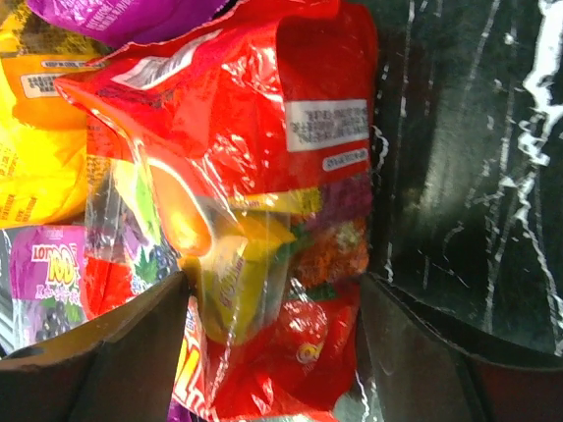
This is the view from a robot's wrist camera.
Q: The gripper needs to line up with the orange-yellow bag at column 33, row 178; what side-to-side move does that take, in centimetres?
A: Estimate: 14 centimetres to the left.
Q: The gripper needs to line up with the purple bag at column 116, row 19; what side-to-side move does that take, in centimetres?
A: Estimate: 6 centimetres to the left.
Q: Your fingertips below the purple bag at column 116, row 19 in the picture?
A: Yes.
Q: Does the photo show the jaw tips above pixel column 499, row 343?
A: Yes.
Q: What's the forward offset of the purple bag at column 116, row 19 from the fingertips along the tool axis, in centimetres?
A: Roughly 9 centimetres ahead of the tips.
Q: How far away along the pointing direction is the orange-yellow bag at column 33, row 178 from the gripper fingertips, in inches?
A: Looks like 3 inches.
